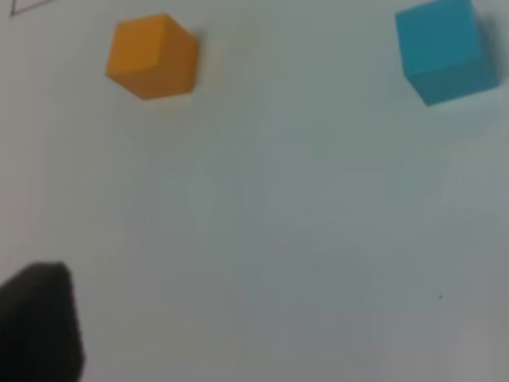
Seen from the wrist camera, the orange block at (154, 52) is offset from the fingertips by 10.1 cm left.
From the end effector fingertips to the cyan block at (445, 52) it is 25.8 cm.
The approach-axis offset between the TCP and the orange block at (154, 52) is 33.0 cm.
